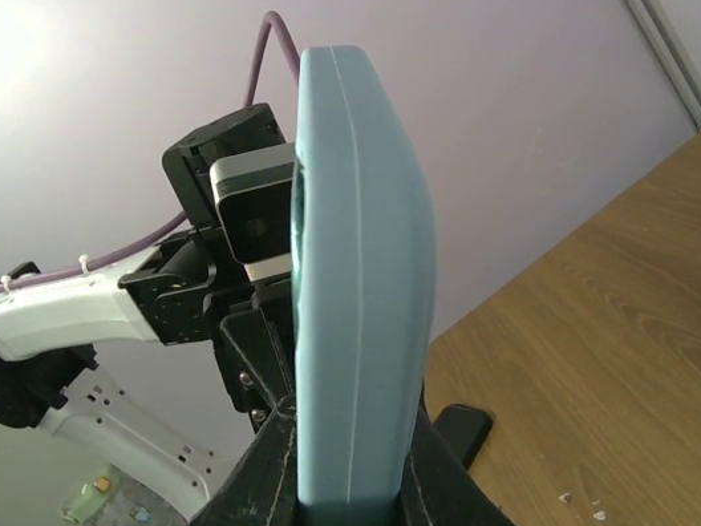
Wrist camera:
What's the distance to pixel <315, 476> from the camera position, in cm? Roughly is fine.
6

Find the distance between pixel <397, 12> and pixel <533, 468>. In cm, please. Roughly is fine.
58

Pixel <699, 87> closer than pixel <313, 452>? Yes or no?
No.

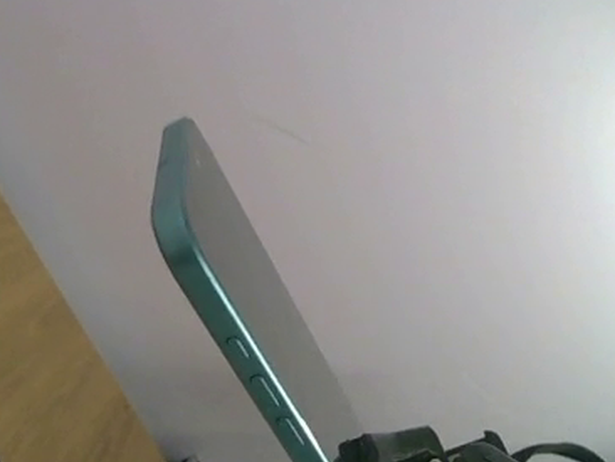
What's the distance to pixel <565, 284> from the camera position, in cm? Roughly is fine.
78

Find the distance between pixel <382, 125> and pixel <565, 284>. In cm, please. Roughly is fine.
27

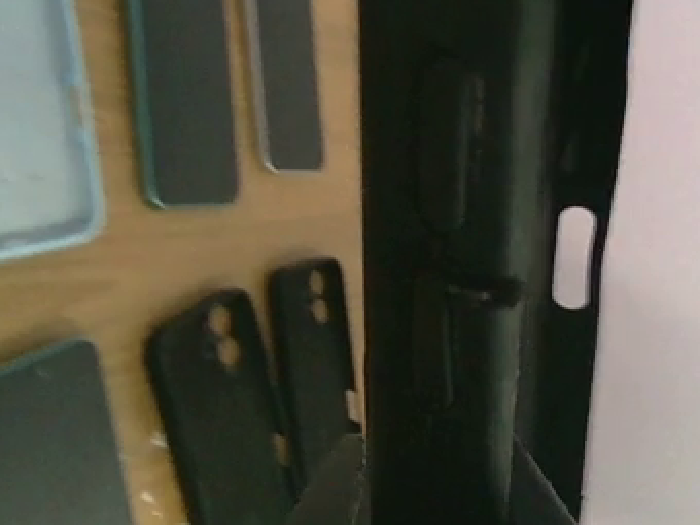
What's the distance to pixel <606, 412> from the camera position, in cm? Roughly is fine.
77

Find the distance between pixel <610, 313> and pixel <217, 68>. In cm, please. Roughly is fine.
48

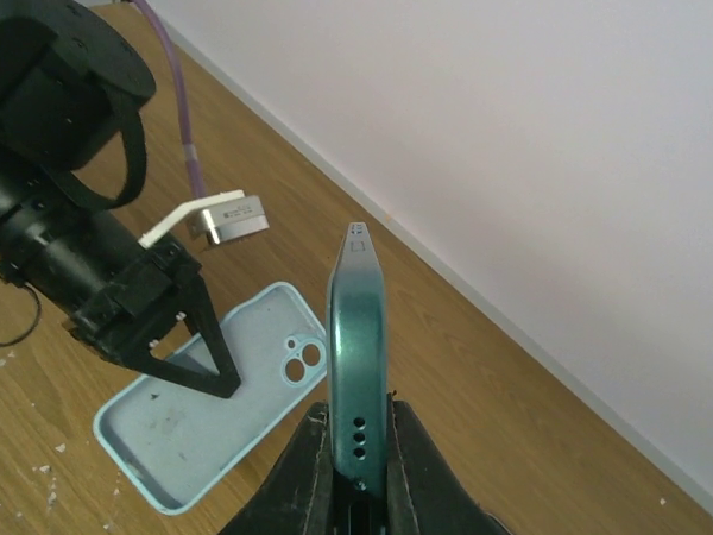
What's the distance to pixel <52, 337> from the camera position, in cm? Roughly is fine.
37

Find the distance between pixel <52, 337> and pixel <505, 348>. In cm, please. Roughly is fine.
43

